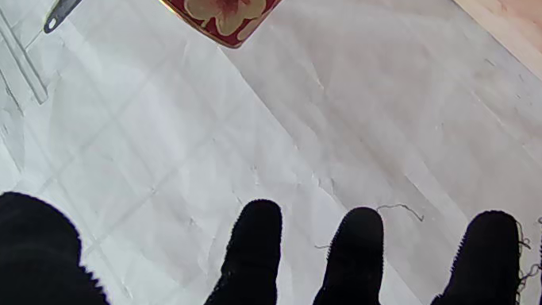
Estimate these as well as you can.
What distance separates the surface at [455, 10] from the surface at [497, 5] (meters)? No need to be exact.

0.11 meters.

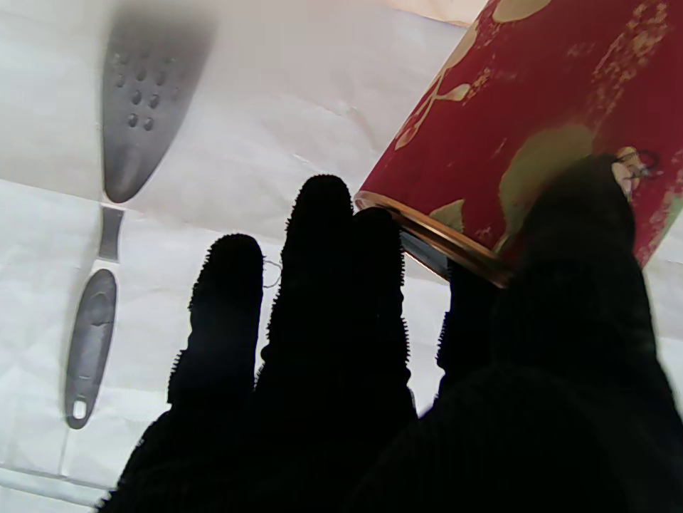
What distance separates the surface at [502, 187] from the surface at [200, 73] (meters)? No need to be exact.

0.30 meters.

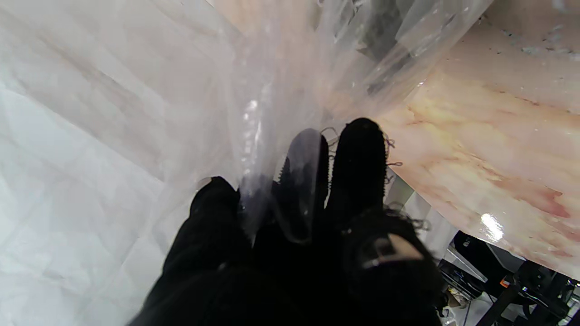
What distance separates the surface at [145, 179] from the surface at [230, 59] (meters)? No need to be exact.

0.22 meters.

